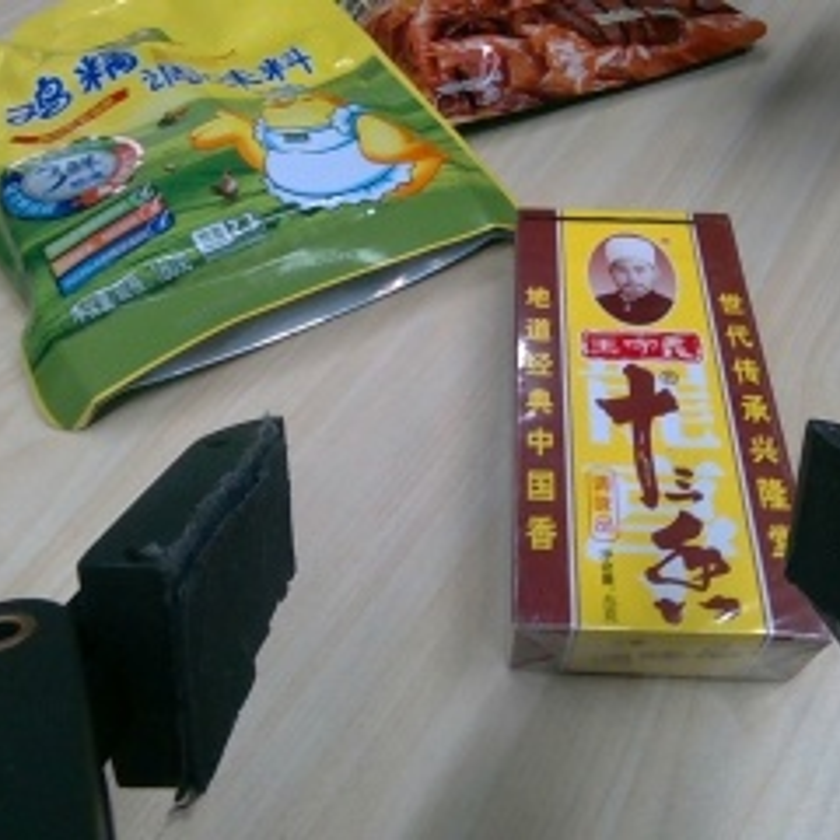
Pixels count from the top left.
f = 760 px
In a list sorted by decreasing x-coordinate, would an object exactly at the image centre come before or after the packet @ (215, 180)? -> before
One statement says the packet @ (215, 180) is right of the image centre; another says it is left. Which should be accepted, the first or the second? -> the second
